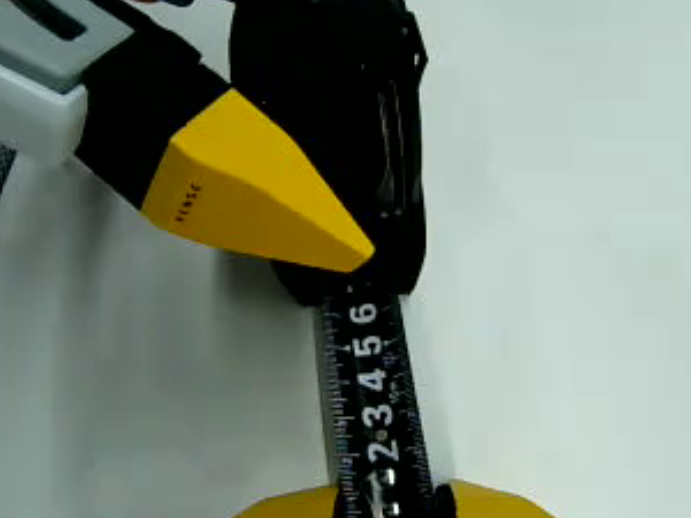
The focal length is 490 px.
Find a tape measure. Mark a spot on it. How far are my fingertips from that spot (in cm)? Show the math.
Where the fingertips would meet: at (409, 466), depth ≈ 12.5 cm
Tape measure: at (371, 413), depth ≈ 11.5 cm
Ahead = object depth − fingertip depth = 11.5 − 12.5 = -1.0 cm
Right of the fingertips ≈ -1.0 cm
Down from the fingertips ≈ -2.0 cm
Total distance = √(ahead² + right² + down²) = √((-1.0)² + (-1.0)² + (-2.0)²) = 2.4 cm
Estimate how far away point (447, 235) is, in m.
0.171
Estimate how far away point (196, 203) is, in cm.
9.6
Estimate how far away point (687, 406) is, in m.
0.135
